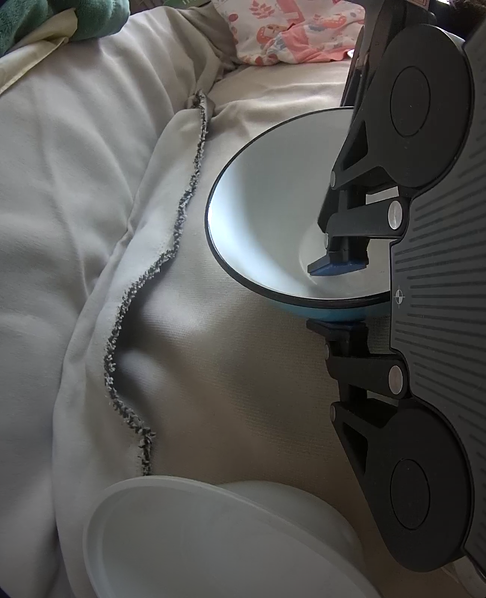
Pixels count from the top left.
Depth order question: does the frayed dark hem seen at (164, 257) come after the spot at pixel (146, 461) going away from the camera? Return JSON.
{"estimate": true}
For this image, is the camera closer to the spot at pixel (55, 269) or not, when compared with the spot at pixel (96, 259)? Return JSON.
{"estimate": true}
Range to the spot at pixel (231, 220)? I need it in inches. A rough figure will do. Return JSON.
{"estimate_in": 6}
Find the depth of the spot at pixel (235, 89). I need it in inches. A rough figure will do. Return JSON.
{"estimate_in": 16}
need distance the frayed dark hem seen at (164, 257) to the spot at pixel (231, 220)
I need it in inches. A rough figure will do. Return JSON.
{"estimate_in": 4}
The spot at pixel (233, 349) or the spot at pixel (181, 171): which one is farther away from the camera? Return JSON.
{"estimate": "spot at pixel (181, 171)"}
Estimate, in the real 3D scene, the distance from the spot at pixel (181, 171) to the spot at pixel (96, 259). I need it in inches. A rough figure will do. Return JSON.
{"estimate_in": 6}
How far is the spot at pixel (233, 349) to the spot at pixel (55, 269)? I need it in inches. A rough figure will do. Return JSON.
{"estimate_in": 8}
